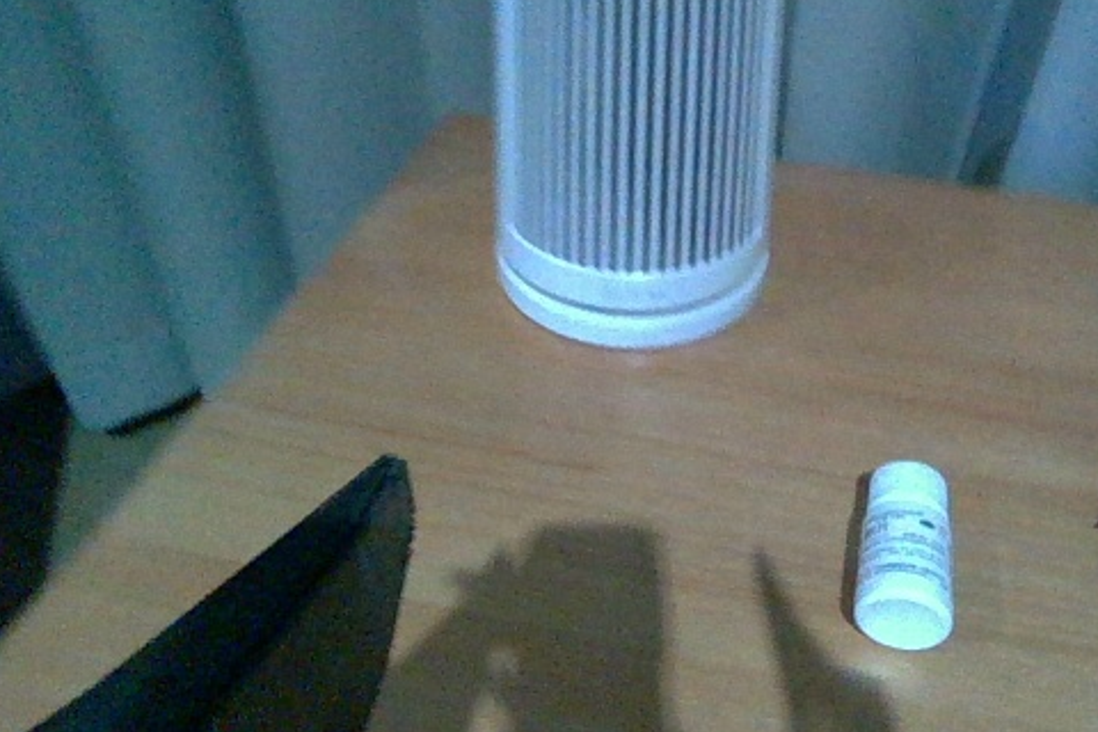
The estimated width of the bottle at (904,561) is 1 inch.
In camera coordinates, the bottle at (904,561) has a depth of 11 inches.
